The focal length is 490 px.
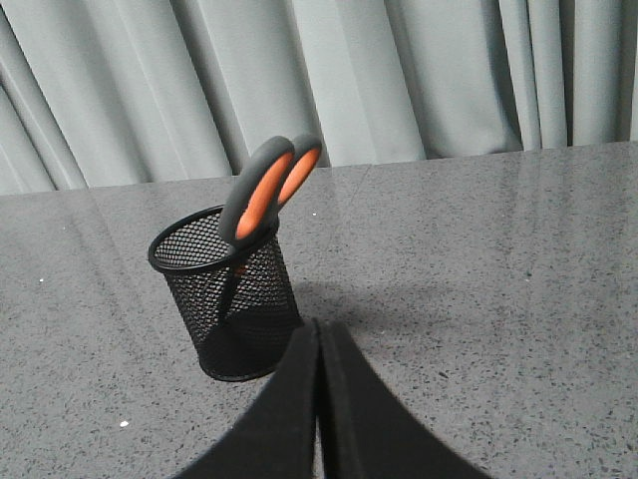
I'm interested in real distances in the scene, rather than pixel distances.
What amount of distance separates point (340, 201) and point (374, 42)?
0.19m

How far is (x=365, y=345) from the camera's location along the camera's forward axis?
343 millimetres

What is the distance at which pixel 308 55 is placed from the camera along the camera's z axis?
616mm

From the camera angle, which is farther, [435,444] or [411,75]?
[411,75]

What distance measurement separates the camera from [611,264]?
1.191 ft

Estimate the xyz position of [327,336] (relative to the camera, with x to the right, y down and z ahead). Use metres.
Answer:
(0.001, 0.023, 0.104)

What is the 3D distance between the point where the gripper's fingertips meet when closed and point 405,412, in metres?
0.04

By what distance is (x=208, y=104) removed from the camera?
0.71 m

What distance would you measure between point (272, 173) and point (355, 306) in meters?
0.17

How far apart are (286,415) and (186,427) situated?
0.882ft

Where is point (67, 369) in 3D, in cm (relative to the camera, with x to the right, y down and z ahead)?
(-20.4, 11.2, 39.3)

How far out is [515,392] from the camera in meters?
0.28

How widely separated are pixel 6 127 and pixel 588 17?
83.6 cm

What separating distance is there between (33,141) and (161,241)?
0.61 m

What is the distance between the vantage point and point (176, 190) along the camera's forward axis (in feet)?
2.37

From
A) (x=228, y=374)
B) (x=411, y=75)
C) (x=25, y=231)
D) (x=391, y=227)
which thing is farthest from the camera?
(x=25, y=231)

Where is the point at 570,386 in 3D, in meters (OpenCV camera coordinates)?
(0.140, 0.089, 0.278)

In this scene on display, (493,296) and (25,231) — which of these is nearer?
(493,296)

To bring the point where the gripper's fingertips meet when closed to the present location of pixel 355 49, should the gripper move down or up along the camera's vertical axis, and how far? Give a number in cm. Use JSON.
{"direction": "up", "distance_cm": 24.5}

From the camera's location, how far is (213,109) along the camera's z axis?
709 mm

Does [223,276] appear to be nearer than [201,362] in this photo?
Yes

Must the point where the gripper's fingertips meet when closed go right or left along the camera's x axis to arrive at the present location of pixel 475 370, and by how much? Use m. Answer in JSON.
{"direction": "right", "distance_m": 0.093}

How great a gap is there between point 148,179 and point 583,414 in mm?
708

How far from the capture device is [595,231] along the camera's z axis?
0.41 meters

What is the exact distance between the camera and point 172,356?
1.241 feet

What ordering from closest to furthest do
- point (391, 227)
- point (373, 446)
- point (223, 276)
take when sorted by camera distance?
1. point (373, 446)
2. point (223, 276)
3. point (391, 227)

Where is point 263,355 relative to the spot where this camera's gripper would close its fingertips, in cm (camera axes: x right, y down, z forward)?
(-4.1, 5.5, 21.9)
